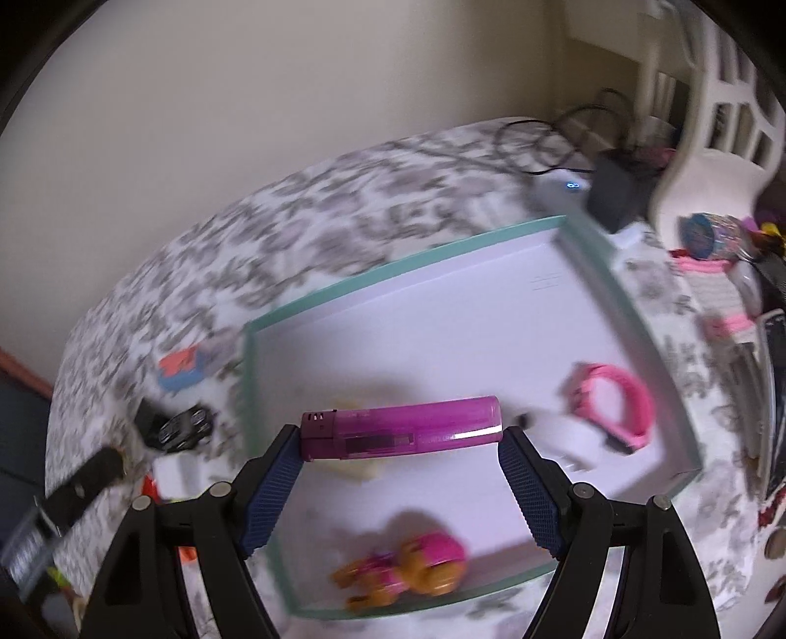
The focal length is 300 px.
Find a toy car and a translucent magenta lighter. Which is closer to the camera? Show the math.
Toy car: at (187, 427), depth ≈ 22.0 cm
Translucent magenta lighter: at (401, 427), depth ≈ 11.2 cm
Comparison: 11.2 < 22.0
Answer: translucent magenta lighter
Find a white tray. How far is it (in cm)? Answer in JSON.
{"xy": [403, 263], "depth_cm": 23.0}
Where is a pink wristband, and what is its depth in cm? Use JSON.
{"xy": [614, 403], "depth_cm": 17.1}
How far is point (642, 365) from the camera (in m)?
0.170
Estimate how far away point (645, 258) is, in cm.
21.4
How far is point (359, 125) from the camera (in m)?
0.375
